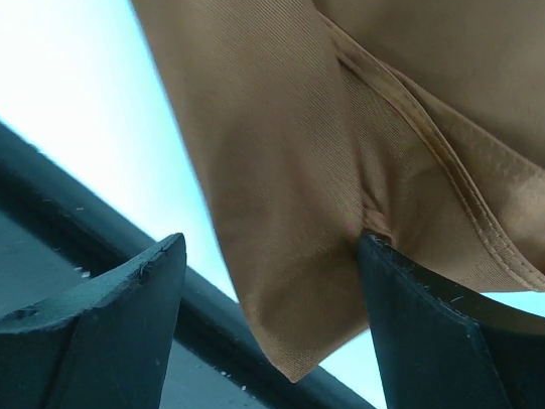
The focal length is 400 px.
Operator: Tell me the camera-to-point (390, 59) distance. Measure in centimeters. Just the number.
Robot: 13.9
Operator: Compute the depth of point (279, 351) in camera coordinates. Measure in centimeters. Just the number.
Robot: 16.1
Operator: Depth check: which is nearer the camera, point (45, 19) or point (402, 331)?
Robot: point (402, 331)
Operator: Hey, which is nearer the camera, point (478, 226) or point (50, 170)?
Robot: point (478, 226)
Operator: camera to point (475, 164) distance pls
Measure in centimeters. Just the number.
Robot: 14.5
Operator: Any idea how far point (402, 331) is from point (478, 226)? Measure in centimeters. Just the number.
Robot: 7.0
